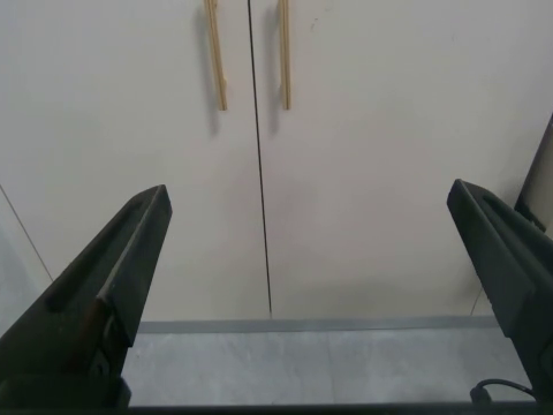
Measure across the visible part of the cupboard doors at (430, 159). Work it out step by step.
Actual size ≈ 39.1 cm
Edge pixels: (262, 159), (531, 159)
Size in the image = 531 - 262 = 269 px
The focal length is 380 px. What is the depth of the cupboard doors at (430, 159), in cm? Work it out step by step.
Distance from the camera = focal length · actual size / size in the image = 380 · 39.1 / 269 = 55.2 cm
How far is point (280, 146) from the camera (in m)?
0.520
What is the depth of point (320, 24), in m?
0.427
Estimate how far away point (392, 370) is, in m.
0.749
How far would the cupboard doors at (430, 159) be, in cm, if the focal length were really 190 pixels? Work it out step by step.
Distance from the camera = focal length · actual size / size in the image = 190 · 39.1 / 269 = 27.6 cm
